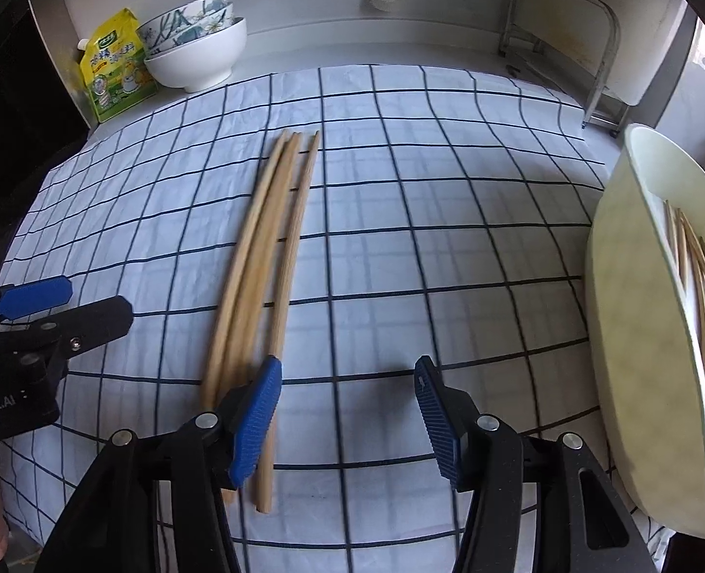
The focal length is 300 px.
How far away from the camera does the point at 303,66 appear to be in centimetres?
28.9

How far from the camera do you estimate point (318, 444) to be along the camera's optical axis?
11.4 centimetres

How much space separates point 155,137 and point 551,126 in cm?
39.7

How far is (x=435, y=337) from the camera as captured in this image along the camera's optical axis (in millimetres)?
134

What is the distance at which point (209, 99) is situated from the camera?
0.230 meters

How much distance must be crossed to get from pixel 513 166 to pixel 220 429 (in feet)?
0.773

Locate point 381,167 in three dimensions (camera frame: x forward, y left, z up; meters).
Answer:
(0.187, -0.020, 0.079)

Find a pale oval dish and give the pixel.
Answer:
[639, 353]

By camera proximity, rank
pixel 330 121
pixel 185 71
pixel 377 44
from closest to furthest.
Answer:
pixel 330 121
pixel 185 71
pixel 377 44

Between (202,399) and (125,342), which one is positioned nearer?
(202,399)

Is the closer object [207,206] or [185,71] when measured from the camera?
[207,206]

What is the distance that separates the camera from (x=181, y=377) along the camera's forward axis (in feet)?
0.418

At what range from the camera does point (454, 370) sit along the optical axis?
4.99 inches

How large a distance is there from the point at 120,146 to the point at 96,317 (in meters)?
0.267

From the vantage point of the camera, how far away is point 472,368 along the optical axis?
12.7 centimetres

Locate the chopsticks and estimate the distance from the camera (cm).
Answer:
(269,265), 15.0 cm

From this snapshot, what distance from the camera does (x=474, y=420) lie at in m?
0.076

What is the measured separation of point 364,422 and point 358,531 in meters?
0.051

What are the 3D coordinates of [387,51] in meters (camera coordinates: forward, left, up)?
(0.308, -0.048, 0.315)
